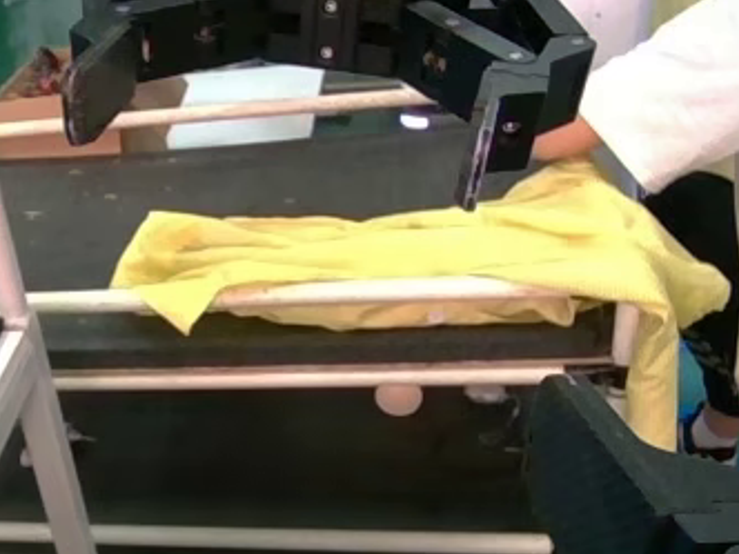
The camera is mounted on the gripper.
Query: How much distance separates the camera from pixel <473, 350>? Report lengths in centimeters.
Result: 120.3 centimeters.
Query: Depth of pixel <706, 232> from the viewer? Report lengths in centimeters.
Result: 155.5 centimeters.
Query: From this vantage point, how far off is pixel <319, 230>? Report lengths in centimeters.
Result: 131.8 centimeters.
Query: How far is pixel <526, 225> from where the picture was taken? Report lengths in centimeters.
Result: 127.2 centimeters.
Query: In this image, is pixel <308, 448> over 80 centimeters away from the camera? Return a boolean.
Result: True
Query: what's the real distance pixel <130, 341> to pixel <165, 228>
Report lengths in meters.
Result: 0.194 meters.
